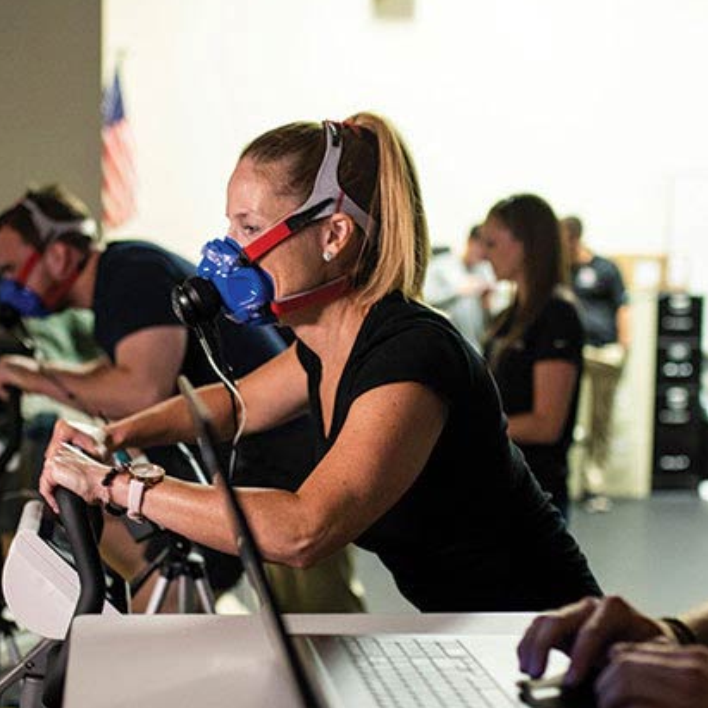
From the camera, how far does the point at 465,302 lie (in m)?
9.20

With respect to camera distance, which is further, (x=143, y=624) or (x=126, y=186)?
(x=126, y=186)

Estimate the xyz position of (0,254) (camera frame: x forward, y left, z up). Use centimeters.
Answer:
(402, 95, 27)

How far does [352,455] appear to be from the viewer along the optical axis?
1774mm

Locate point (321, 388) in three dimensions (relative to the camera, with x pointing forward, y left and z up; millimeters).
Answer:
(2222, 49, -52)

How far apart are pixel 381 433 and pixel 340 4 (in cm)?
872

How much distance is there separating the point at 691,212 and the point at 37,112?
6.06 m

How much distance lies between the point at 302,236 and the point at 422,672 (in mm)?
969

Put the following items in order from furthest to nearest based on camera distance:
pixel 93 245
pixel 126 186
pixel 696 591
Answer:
pixel 126 186 → pixel 696 591 → pixel 93 245

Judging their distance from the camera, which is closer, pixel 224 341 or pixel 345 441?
pixel 345 441

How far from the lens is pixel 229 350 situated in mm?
3259

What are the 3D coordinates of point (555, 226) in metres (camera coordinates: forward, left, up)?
(4.11, -0.56, 0.36)

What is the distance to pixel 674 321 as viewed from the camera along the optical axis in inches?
376

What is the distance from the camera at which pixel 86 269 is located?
3.97m

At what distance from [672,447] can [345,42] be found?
11.6 feet

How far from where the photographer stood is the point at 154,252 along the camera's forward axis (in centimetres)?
359

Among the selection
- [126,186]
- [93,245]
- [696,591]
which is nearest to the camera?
[93,245]

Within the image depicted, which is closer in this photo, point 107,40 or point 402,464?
point 402,464

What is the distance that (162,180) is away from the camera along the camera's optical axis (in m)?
9.55

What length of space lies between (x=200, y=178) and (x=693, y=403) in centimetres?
353

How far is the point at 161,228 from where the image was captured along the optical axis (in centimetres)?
954

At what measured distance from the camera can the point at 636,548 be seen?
24.9 ft

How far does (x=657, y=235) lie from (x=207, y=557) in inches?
319
